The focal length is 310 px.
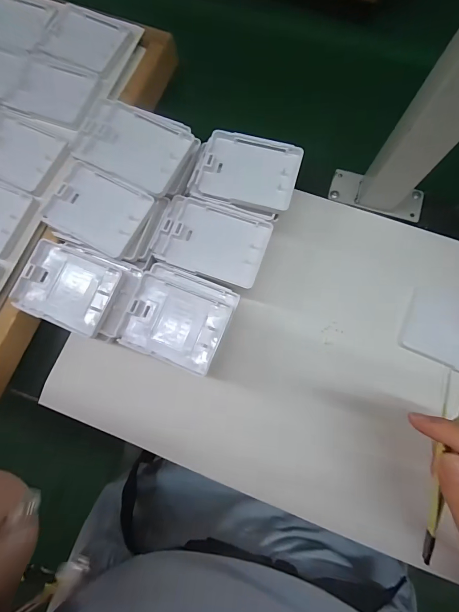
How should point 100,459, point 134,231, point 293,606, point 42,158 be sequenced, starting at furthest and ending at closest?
point 100,459, point 42,158, point 134,231, point 293,606

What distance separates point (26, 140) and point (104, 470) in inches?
16.39

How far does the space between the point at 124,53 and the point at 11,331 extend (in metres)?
0.32

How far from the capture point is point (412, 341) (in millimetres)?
307

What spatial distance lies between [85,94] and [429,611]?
2.233ft

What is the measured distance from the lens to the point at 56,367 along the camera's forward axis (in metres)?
0.32

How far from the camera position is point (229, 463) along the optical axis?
31.3 cm

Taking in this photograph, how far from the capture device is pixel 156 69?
0.34 meters

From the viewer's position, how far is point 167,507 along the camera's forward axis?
1.079 ft

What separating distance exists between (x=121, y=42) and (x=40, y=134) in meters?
0.14

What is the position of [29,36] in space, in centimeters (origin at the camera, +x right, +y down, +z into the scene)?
(-22.3, -30.1, 34.3)

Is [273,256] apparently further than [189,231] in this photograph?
Yes

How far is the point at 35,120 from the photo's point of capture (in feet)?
1.05

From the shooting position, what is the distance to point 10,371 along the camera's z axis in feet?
1.03

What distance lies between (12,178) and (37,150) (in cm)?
3.7

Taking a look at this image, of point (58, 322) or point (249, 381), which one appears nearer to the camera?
point (58, 322)

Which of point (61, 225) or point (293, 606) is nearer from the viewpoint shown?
point (293, 606)

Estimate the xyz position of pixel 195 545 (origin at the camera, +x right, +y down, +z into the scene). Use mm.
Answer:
(-29, 205, 280)

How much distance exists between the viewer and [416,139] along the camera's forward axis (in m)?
0.25

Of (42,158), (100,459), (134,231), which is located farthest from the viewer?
(100,459)

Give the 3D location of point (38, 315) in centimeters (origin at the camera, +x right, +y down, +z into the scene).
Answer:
(-16.7, 0.8, 27.9)

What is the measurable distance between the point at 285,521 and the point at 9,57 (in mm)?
564

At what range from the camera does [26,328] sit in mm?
315
